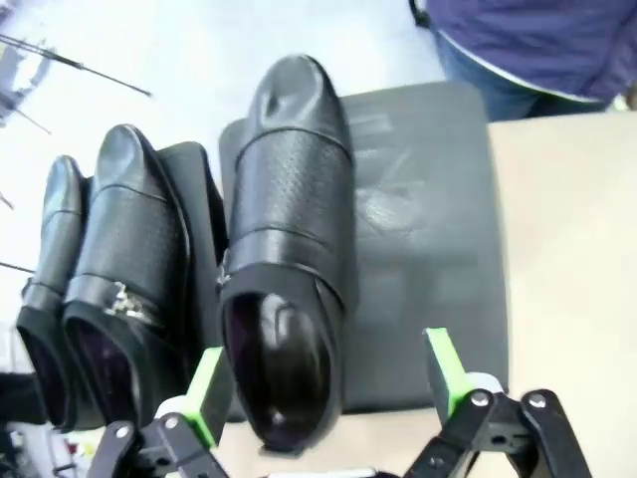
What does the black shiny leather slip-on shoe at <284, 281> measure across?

0.070 m.

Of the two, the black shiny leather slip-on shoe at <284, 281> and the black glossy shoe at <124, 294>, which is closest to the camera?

The black shiny leather slip-on shoe.

